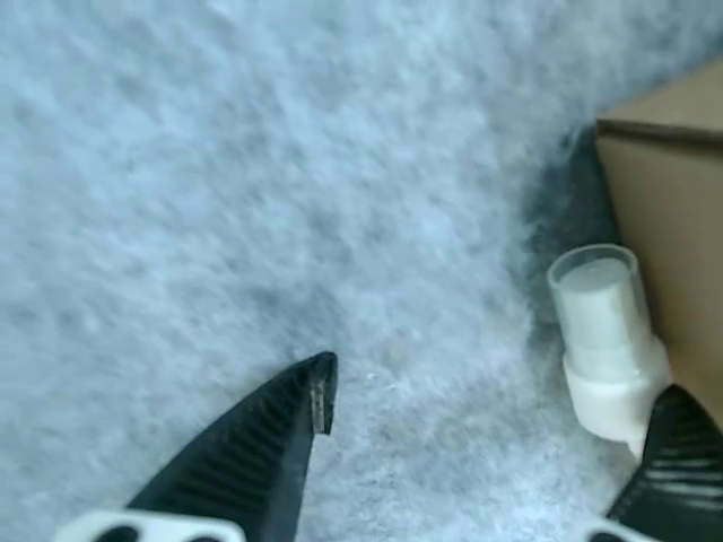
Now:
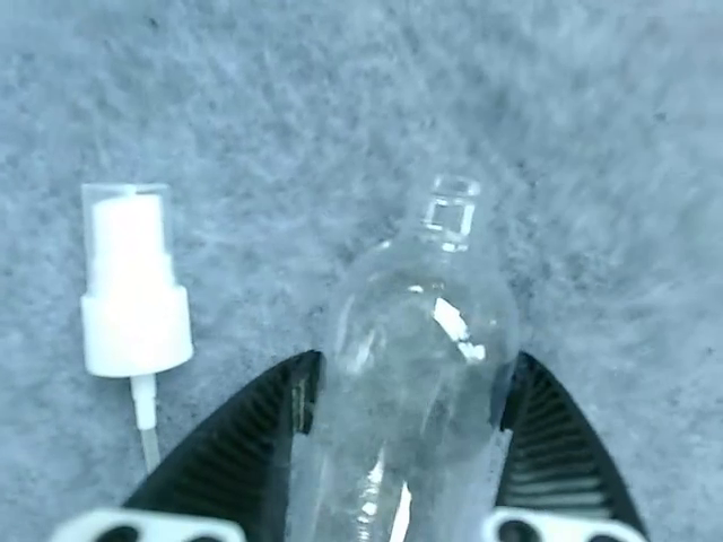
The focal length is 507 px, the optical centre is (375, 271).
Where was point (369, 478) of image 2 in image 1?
out of view
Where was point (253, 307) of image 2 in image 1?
out of view
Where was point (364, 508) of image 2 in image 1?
out of view
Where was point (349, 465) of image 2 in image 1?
out of view
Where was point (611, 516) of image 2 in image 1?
on the gripper
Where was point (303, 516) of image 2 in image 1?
out of view
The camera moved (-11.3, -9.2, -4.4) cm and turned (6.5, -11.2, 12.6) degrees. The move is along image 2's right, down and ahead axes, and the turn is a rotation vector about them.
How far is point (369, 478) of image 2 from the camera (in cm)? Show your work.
Same point in image 1: out of view, so can't triangulate
Estimated depth ≈ 12.5 cm
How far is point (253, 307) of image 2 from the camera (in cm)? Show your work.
Same point in image 1: out of view, so can't triangulate
Estimated depth ≈ 12.5 cm
